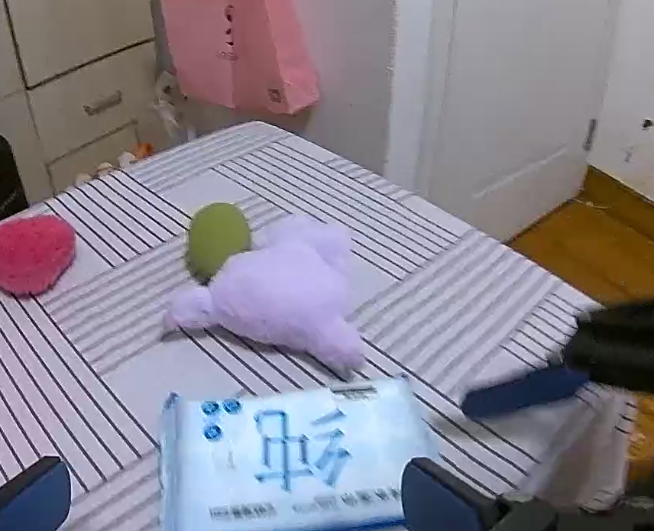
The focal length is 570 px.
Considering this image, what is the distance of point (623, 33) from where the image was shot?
140.6 centimetres

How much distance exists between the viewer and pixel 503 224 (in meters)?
1.450

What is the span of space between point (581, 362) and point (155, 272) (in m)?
0.258

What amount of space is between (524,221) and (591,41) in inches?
21.45

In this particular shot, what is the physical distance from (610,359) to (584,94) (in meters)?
1.464

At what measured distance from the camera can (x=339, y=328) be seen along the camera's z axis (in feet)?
0.951

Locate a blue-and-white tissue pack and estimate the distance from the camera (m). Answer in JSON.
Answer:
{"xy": [289, 466], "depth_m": 0.230}

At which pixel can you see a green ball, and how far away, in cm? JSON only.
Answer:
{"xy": [218, 237], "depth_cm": 33.9}

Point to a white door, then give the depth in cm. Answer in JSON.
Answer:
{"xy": [522, 28], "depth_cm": 106.4}

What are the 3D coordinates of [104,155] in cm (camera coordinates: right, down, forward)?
(-51.4, -27.0, 125.8)

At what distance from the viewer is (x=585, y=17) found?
124.3 cm

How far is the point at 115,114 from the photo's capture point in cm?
123.5

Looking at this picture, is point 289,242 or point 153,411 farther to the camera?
point 289,242

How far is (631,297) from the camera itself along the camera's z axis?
1.398 meters

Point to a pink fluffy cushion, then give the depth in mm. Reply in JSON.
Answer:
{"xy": [27, 252], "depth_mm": 318}

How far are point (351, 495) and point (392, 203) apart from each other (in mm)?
254

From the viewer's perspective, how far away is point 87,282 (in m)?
0.344

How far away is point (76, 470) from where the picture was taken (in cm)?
23.7

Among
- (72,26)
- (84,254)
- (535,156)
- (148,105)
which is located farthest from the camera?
(535,156)

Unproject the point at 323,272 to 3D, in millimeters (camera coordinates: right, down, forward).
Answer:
(-2, 4, 311)

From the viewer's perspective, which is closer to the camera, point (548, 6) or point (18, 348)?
point (18, 348)

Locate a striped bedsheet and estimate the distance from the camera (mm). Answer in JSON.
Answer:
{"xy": [41, 348], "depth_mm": 297}

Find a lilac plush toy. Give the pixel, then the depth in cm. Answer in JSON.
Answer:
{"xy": [286, 295], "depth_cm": 29.4}
